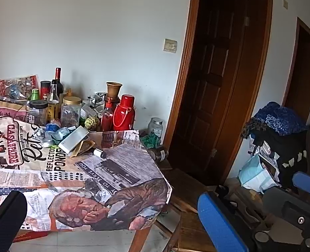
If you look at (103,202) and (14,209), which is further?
(103,202)

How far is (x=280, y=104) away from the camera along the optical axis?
1.920 m

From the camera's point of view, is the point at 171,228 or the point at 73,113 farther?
the point at 171,228

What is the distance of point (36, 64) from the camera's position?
101.5cm

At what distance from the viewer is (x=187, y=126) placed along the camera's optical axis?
244.0 cm

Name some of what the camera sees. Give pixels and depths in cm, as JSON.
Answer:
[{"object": "tablecloth", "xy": [58, 176], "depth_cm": 60.5}]

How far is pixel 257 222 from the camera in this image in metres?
1.481

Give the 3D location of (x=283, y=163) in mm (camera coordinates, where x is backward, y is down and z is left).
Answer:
(-1399, 272, -1057)

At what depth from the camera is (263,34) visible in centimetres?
152.9

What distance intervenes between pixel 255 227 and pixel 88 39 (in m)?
1.906

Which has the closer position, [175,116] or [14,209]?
[14,209]

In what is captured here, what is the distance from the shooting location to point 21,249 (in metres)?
0.864

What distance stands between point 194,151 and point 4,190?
2115 mm

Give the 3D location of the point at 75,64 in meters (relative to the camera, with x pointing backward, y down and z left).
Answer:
(-1.110, -0.373, 0.458)

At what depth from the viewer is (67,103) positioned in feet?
2.930

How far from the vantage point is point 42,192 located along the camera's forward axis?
0.520 meters

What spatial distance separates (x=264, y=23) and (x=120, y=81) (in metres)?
1.416

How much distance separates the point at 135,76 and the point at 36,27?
0.687 m
